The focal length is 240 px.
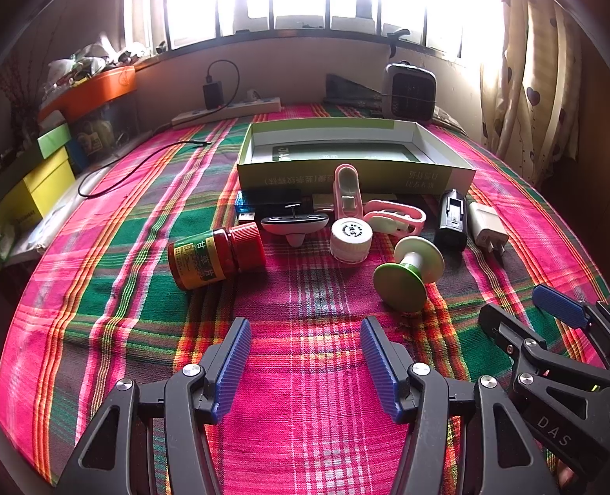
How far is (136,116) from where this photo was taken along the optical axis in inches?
19.05

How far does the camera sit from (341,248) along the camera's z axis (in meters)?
0.150

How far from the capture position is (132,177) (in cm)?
28.3

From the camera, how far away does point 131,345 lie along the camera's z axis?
0.108m

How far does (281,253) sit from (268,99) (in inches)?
18.77

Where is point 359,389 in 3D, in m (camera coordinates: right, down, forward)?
(0.026, 0.067, 0.099)

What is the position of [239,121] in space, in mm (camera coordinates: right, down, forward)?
(-132, -257, 431)

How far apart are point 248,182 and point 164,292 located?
0.111 meters

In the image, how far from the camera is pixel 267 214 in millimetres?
186

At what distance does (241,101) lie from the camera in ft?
1.620

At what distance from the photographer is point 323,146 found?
0.979 feet

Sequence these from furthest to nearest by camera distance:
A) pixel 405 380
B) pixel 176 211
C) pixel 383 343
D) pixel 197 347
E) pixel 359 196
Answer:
pixel 176 211
pixel 359 196
pixel 197 347
pixel 383 343
pixel 405 380

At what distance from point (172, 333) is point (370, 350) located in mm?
109

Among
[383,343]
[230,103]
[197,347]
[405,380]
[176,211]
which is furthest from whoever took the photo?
[230,103]

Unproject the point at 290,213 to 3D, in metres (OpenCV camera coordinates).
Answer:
(-0.011, -0.026, 0.183)

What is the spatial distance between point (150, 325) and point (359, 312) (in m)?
0.128

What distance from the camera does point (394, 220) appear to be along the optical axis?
166 mm

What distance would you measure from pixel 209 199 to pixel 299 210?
0.306 ft

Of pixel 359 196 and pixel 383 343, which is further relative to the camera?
pixel 359 196

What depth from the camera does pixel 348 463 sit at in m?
0.072

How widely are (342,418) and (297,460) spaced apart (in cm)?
2.9

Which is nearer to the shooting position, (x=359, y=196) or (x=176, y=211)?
(x=359, y=196)

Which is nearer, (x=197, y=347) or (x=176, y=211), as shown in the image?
(x=197, y=347)
